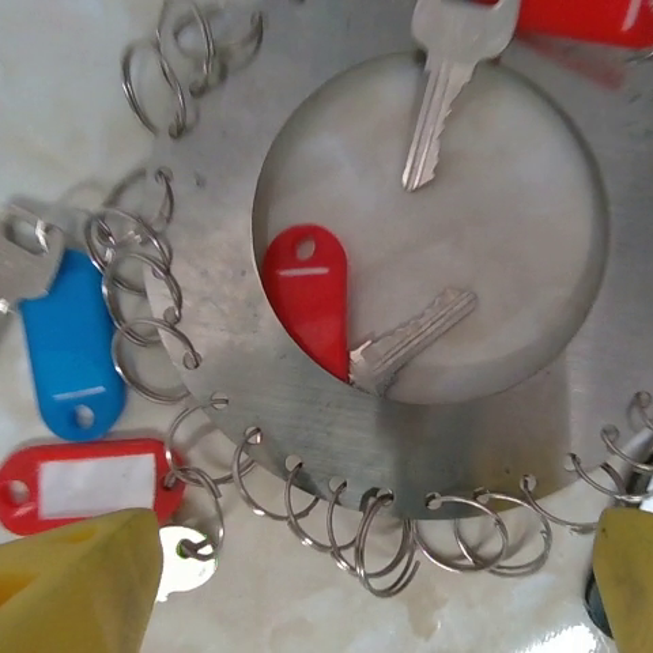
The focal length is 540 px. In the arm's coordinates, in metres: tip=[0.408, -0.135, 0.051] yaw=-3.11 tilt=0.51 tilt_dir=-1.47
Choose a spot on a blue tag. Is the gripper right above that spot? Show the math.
Blue tag: pixel (68, 323)
Where the gripper would land: (383, 490)
Error right in the picture: about -0.079 m
Error up in the picture: about 0.041 m
Picture right, in the arm's axes = (cos(yaw), sin(yaw)) = (cos(-3.11), sin(-3.11)) = (-1.000, -0.032)
Picture up, in the arm's axes = (-sin(yaw), cos(yaw)) = (0.032, -1.000)
Move = error right * picture right + error up * picture up = -0.079 * (-1.000, -0.032) + 0.041 * (0.032, -1.000) = (0.080, -0.038) m
Goal = tip + move = (0.408, -0.135) + (0.080, -0.038) = (0.488, -0.173) m
Length of the move = sqrt(0.080^2 + (-0.038)^2) = 0.089 m
Lined up (within 0.02 m)? 0.089 >= 0.02, so no
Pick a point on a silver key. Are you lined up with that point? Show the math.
Silver key: pixel (461, 34)
Where the gripper would land: (383, 490)
Error right in the picture: about 0.020 m
Error up in the picture: about 0.110 m
Picture right, in the arm's axes = (cos(yaw), sin(yaw)) = (cos(-3.11), sin(-3.11)) = (-1.000, -0.032)
Picture up, in the arm's axes = (-sin(yaw), cos(yaw)) = (0.032, -1.000)
Move = error right * picture right + error up * picture up = 0.020 * (-1.000, -0.032) + 0.110 * (0.032, -1.000) = (-0.016, -0.111) m
Goal = tip + move = (0.408, -0.135) + (-0.016, -0.111) = (0.392, -0.246) m
Length of the move = sqrt((-0.016)^2 + (-0.111)^2) = 0.112 m
Lined up (within 0.02 m)? 0.112 >= 0.02, so no
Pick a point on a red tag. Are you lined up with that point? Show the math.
Red tag: pixel (51, 486)
Where the gripper would land: (383, 490)
Error right in the picture: about -0.085 m
Error up in the picture: about -0.001 m
Picture right, in the arm's axes = (cos(yaw), sin(yaw)) = (cos(-3.11), sin(-3.11)) = (-1.000, -0.032)
Picture up, in the arm's axes = (-sin(yaw), cos(yaw)) = (0.032, -1.000)
Move = error right * picture right + error up * picture up = -0.085 * (-1.000, -0.032) + (-0.001) * (0.032, -1.000) = (0.085, 0.004) m
Goal = tip + move = (0.408, -0.135) + (0.085, 0.004) = (0.493, -0.131) m
Length of the move = sqrt(0.085^2 + 0.004^2) = 0.085 m
Lined up (within 0.02 m)? 0.085 >= 0.02, so no
